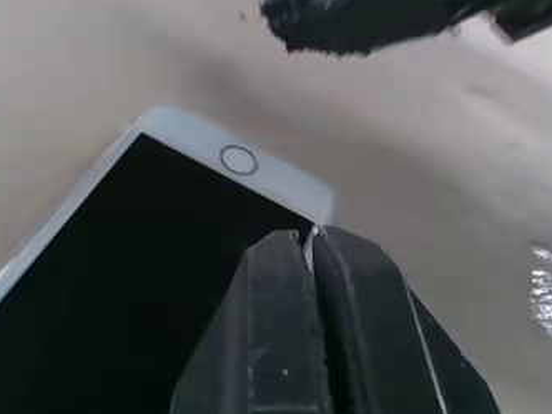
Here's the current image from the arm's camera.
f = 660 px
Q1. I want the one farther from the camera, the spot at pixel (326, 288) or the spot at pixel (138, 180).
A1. spot at pixel (138, 180)

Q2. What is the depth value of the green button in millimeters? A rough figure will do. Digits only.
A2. no green button in this image

